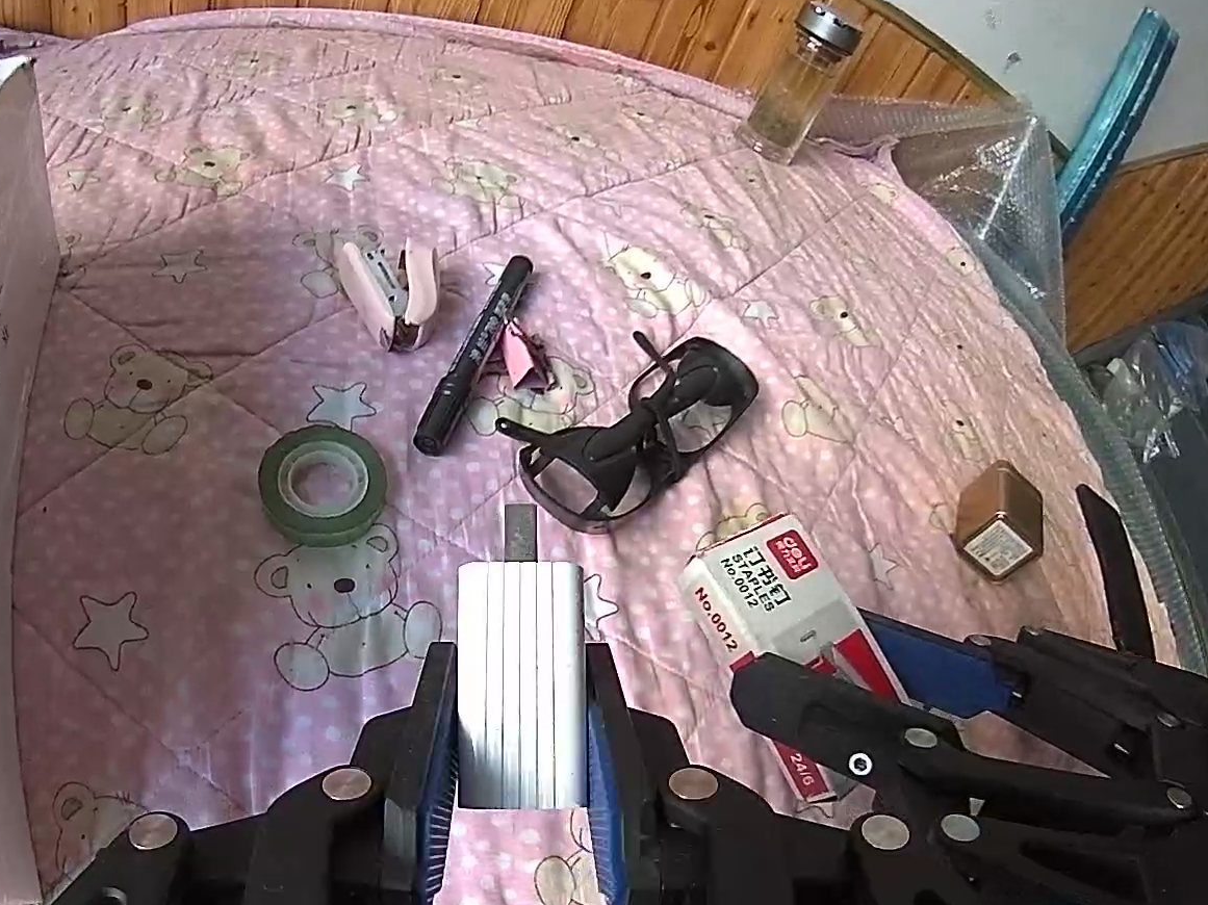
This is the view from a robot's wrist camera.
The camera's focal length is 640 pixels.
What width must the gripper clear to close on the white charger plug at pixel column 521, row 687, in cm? ~2.0 centimeters.
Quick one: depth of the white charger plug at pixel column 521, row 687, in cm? ~9.8 centimeters.
